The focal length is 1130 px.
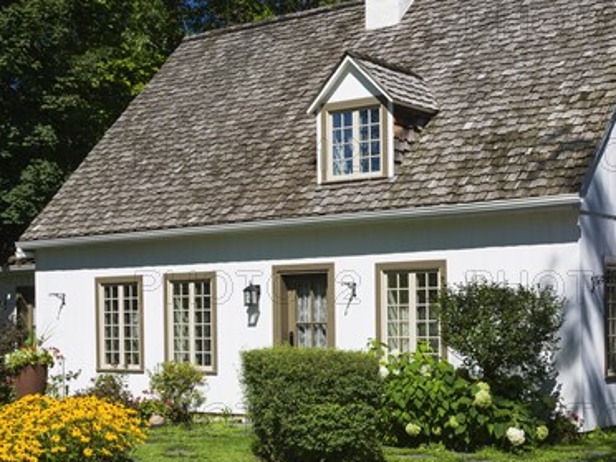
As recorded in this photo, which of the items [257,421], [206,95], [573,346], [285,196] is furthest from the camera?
[206,95]

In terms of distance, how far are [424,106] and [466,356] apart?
432 centimetres

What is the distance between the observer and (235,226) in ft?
58.3

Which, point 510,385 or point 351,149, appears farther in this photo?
point 351,149

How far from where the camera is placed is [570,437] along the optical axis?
14.4m

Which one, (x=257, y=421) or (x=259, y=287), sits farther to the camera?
(x=259, y=287)

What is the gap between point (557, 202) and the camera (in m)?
14.2

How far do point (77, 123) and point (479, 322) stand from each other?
51.5 feet

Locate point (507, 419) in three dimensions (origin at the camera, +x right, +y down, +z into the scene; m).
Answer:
(2.40, 2.27, 13.69)

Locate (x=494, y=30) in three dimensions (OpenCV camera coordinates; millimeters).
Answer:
(3026, -3255, 18294)

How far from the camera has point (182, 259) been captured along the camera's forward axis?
19.1m

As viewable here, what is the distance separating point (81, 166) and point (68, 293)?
272 cm

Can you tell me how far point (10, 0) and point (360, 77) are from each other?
1200 cm

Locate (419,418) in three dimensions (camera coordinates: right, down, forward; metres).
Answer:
(1.38, 2.31, 14.00)

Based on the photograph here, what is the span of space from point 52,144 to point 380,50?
8718mm

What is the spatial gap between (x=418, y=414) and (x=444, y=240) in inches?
113

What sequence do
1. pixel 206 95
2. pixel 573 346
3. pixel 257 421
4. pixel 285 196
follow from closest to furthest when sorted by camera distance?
pixel 257 421
pixel 573 346
pixel 285 196
pixel 206 95

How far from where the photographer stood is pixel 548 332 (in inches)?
547

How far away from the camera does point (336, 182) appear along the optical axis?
56.8 ft

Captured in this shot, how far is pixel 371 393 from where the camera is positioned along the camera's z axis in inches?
458

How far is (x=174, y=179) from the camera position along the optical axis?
20.0 meters

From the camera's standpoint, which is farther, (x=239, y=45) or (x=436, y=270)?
(x=239, y=45)

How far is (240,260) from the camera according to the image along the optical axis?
18.3 meters
